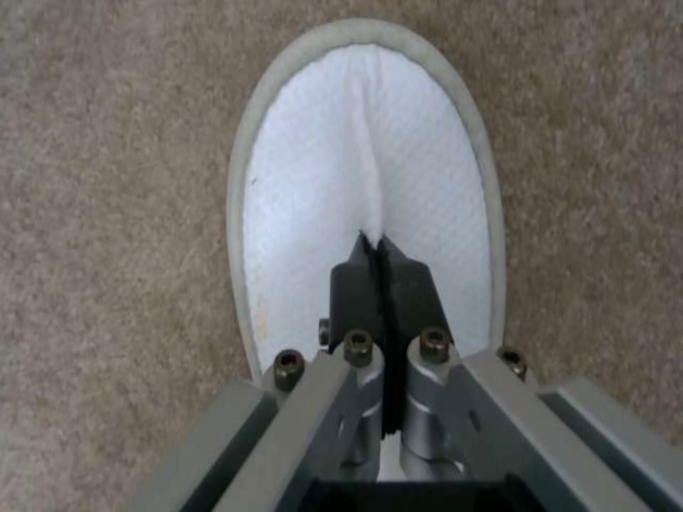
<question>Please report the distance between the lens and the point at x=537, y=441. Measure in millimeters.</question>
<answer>~61 millimeters</answer>
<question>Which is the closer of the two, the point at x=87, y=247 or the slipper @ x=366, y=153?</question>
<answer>The slipper @ x=366, y=153</answer>
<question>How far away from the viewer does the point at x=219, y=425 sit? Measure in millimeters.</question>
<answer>~70 millimeters</answer>
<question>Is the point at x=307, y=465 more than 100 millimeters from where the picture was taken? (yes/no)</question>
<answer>No</answer>
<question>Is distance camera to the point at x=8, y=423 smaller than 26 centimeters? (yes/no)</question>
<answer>Yes</answer>
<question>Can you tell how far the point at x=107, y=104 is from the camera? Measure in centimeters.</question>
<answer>~14.9 centimeters</answer>
